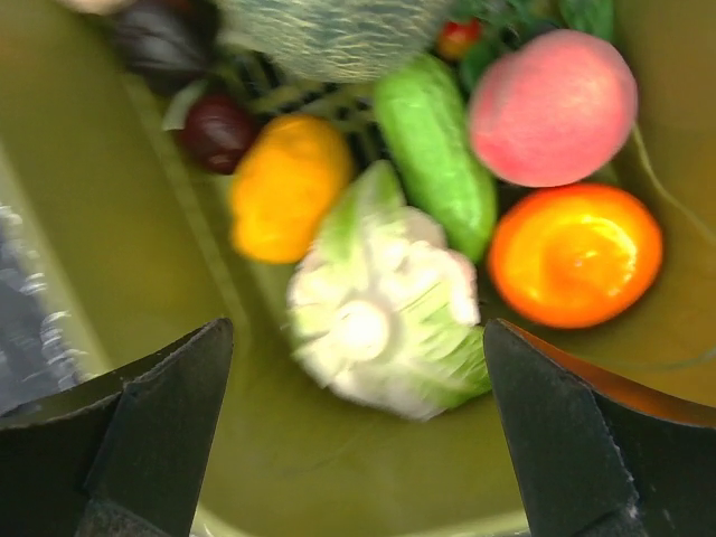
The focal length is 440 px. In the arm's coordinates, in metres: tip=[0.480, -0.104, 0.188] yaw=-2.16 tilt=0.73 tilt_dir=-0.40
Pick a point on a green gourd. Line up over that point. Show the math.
Green gourd: at (418, 105)
Going straight down, the gripper lands at: (383, 289)
Offset right in the image ≈ 0.015 m
Offset up in the image ≈ 0.094 m
Image right, in the arm's axes = (cos(yaw), sin(yaw)) = (cos(-2.16), sin(-2.16)) = (-0.556, -0.831)
Image up, in the arm's axes = (-sin(yaw), cos(yaw)) = (0.831, -0.556)
Move = offset right × image right + offset up × image up = 0.015 × (-0.556, -0.831) + 0.094 × (0.831, -0.556) = (0.070, -0.065) m
Target = tip + move = (0.480, -0.104) + (0.070, -0.065) = (0.550, -0.169) m
Distance to move = √(0.070² + (-0.065)²) = 0.096 m
Already lined up (within 0.02 m)? 0.096 ≥ 0.02, so no
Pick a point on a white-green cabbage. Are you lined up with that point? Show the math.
White-green cabbage: at (384, 313)
Going straight down, the gripper lands at: (383, 289)
Offset right in the image ≈ 0.001 m
Offset up in the image ≈ -0.012 m
Image right, in the arm's axes = (cos(yaw), sin(yaw)) = (cos(-2.16), sin(-2.16)) = (-0.556, -0.831)
Image up, in the arm's axes = (-sin(yaw), cos(yaw)) = (0.831, -0.556)
Move = offset right × image right + offset up × image up = 0.001 × (-0.556, -0.831) + (-0.012) × (0.831, -0.556) = (-0.011, 0.006) m
Target = tip + move = (0.480, -0.104) + (-0.011, 0.006) = (0.469, -0.098) m
Distance to move = √((-0.011)² + 0.006²) = 0.013 m
Lined up (within 0.02 m)? 0.013 < 0.02, so yes
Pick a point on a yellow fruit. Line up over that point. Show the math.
Yellow fruit: at (297, 168)
Going straight down, the gripper lands at: (383, 289)
Offset right in the image ≈ -0.051 m
Offset up in the image ≈ 0.061 m
Image right, in the arm's axes = (cos(yaw), sin(yaw)) = (cos(-2.16), sin(-2.16)) = (-0.556, -0.831)
Image up, in the arm's axes = (-sin(yaw), cos(yaw)) = (0.831, -0.556)
Move = offset right × image right + offset up × image up = -0.051 × (-0.556, -0.831) + 0.061 × (0.831, -0.556) = (0.079, 0.008) m
Target = tip + move = (0.480, -0.104) + (0.079, 0.008) = (0.559, -0.096) m
Distance to move = √(0.079² + 0.008²) = 0.079 m
Already lined up (within 0.02 m)? 0.079 ≥ 0.02, so no
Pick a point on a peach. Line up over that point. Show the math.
Peach: at (553, 106)
Going straight down, the gripper lands at: (383, 289)
Offset right in the image ≈ 0.075 m
Offset up in the image ≈ 0.084 m
Image right, in the arm's axes = (cos(yaw), sin(yaw)) = (cos(-2.16), sin(-2.16)) = (-0.556, -0.831)
Image up, in the arm's axes = (-sin(yaw), cos(yaw)) = (0.831, -0.556)
Move = offset right × image right + offset up × image up = 0.075 × (-0.556, -0.831) + 0.084 × (0.831, -0.556) = (0.028, -0.109) m
Target = tip + move = (0.480, -0.104) + (0.028, -0.109) = (0.508, -0.213) m
Distance to move = √(0.028² + (-0.109)²) = 0.113 m
Already lined up (within 0.02 m)? 0.113 ≥ 0.02, so no
